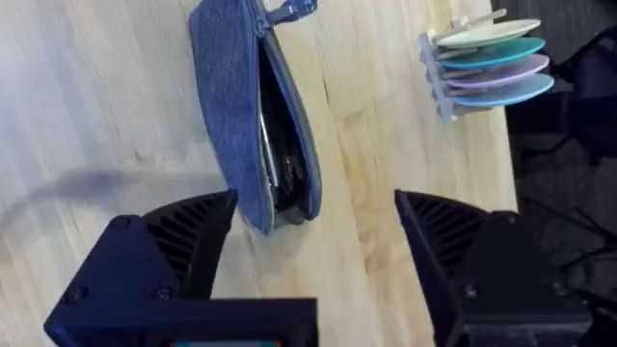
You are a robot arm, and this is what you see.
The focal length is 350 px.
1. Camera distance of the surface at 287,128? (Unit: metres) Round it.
0.33 metres
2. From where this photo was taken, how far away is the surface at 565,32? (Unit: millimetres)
2240 millimetres
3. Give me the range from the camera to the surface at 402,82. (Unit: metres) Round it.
0.46 metres
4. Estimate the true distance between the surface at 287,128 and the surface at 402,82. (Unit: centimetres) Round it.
21 centimetres
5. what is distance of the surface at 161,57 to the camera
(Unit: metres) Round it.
0.33 metres
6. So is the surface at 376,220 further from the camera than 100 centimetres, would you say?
No
